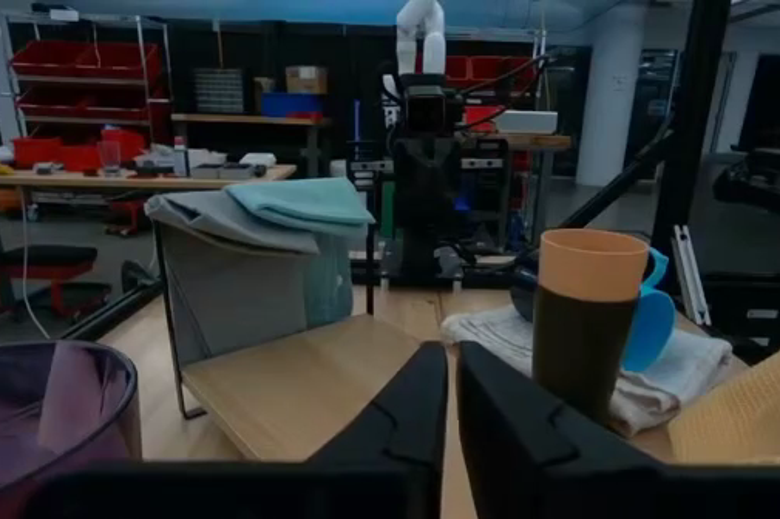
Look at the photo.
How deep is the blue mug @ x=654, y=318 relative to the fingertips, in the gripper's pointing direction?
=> ~13.1 inches
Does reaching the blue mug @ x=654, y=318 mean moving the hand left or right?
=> right
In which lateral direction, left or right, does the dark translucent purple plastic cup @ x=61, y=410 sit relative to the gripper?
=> left
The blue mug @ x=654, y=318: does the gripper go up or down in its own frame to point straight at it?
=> down
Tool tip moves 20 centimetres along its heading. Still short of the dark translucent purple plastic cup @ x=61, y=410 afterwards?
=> no
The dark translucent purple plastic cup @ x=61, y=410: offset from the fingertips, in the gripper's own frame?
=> left by 7.5 inches, down by 3.6 inches, forward by 4.7 inches
